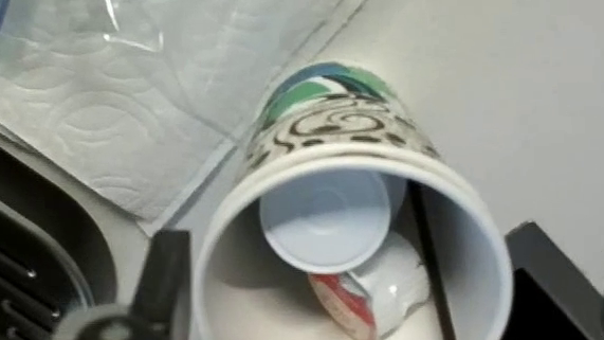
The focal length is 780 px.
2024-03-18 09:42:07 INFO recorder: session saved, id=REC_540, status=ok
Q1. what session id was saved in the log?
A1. REC_540

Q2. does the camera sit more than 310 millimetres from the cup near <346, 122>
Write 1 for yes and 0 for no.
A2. 0

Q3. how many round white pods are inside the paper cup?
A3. there is one round white pod in the cup.

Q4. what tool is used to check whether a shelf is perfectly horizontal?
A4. a spirit level

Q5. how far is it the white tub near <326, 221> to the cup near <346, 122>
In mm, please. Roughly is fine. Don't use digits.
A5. Thirty-one millimetres.

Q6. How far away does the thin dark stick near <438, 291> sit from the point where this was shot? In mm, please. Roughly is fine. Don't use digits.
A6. Two hundred forty-two millimetres.

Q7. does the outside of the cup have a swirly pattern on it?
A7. yes, it has dark swirls

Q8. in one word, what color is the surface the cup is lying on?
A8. white

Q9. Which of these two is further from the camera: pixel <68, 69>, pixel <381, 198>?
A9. Pixel <68, 69>.

